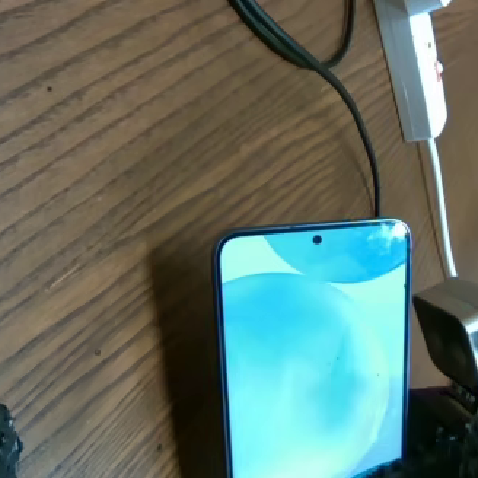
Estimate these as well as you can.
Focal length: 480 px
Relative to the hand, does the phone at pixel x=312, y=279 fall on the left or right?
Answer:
right
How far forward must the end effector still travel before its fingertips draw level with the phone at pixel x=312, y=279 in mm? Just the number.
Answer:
80
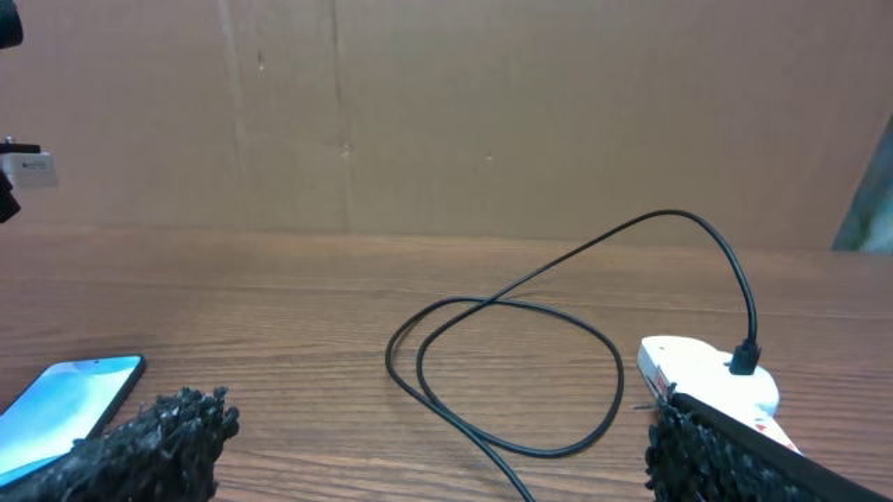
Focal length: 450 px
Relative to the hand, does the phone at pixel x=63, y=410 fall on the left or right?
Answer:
left
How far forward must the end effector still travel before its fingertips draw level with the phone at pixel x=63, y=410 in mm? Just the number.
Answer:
173
